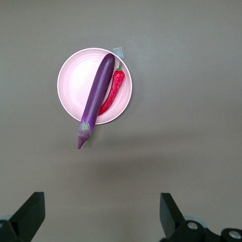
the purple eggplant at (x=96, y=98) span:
10 inches
